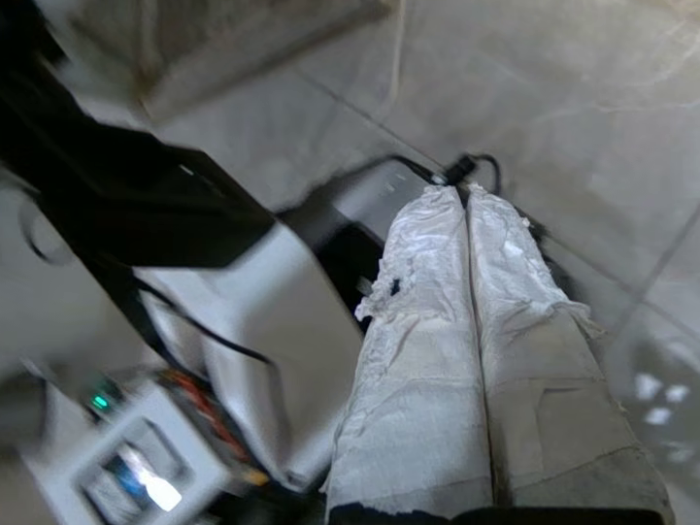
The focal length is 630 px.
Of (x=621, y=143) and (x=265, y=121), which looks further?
(x=265, y=121)

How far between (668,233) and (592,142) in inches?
6.14

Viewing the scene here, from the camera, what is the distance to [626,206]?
788 millimetres

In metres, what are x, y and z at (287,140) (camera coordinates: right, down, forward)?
(-0.105, -0.211, 1.095)

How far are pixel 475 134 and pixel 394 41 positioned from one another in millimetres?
210

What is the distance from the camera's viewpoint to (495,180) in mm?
891

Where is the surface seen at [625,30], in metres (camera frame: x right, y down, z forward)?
(0.361, -0.304, 0.782)

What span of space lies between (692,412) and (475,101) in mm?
515

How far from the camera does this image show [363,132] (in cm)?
101.4

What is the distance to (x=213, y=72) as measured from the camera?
1183mm

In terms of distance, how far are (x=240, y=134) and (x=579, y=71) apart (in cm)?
60.8

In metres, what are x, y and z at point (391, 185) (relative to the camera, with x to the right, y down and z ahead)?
(0.049, -0.088, 0.722)

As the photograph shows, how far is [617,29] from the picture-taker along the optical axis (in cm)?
78.7

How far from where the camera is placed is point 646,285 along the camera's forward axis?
2.546 feet

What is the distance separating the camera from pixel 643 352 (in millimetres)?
778

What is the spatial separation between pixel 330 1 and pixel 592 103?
457mm

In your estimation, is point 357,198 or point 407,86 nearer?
point 357,198

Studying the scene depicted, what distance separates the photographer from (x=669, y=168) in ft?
2.484

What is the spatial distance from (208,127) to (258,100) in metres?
0.127

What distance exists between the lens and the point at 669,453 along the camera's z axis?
763 mm
